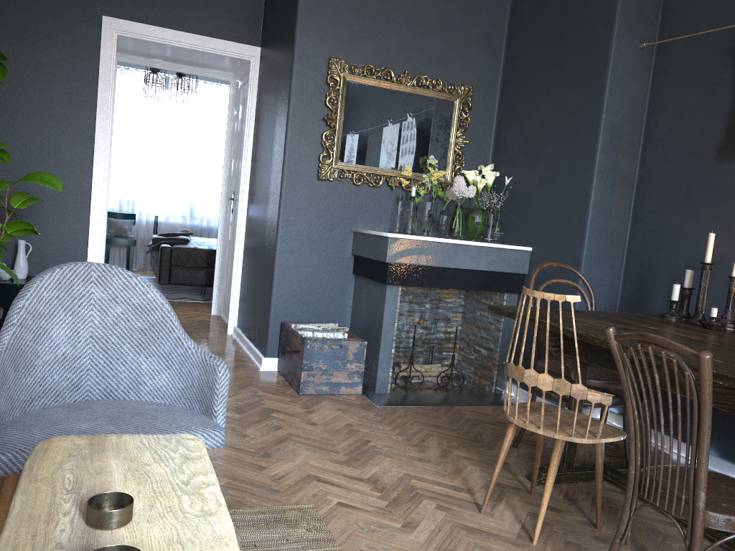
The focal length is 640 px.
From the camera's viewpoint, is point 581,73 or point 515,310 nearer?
point 515,310

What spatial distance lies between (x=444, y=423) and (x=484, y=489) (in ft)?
2.72

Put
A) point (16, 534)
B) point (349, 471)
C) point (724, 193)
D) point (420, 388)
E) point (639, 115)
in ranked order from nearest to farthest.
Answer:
point (16, 534) < point (349, 471) < point (724, 193) < point (639, 115) < point (420, 388)

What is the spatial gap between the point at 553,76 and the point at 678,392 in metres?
2.89

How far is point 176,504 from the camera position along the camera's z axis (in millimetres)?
999

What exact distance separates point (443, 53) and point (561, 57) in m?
0.81

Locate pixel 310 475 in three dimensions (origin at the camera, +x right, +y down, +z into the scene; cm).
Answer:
(-23, 75, 253)

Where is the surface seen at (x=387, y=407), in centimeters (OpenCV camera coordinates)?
(12, 68, 359)

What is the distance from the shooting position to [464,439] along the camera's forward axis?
3166 millimetres

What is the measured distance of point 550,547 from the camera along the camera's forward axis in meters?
2.14

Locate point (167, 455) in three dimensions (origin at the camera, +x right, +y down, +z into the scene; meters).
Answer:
(-0.37, 0.32, 1.19)

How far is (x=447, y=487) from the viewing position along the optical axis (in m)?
2.55

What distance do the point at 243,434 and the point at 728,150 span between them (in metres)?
2.70

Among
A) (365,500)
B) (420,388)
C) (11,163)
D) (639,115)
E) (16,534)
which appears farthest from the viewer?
(11,163)

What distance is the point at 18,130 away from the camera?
14.6 feet

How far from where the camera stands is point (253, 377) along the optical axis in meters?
3.91

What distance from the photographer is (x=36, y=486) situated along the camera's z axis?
1012 millimetres

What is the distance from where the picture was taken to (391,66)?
13.7 ft

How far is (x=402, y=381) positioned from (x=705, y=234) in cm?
195

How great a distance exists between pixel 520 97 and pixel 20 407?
141 inches

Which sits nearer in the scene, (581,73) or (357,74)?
(581,73)

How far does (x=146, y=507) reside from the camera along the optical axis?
0.98m

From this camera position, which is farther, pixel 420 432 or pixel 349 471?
pixel 420 432
